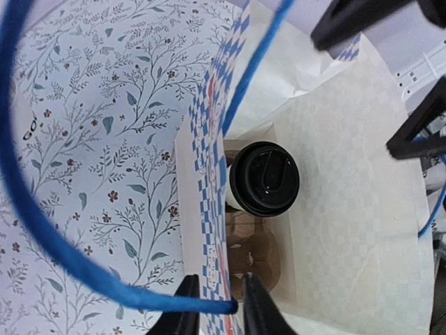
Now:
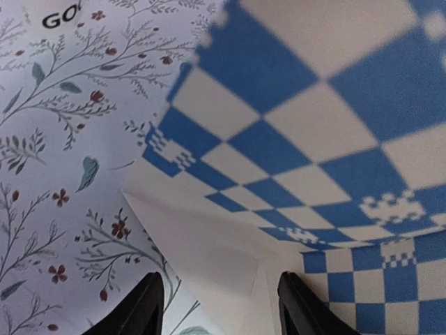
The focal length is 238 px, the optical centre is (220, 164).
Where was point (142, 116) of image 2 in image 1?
[94, 161]
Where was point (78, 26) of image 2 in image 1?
[40, 126]
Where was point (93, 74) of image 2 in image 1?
[63, 151]
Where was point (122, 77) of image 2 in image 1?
[77, 145]
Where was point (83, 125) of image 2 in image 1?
[71, 179]
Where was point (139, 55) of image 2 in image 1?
[79, 128]
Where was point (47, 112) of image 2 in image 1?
[52, 181]
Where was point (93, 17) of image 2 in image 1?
[45, 116]
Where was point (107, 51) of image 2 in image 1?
[63, 134]
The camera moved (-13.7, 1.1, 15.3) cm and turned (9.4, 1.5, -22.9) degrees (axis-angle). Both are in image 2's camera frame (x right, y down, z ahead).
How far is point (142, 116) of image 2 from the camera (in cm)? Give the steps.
Same point in image 1: (94, 161)
Lens distortion: too large to triangulate
Depth ≈ 18.7 cm
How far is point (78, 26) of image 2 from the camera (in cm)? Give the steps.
Same point in image 1: (40, 126)
Lens distortion: too large to triangulate
Depth ≈ 18.7 cm
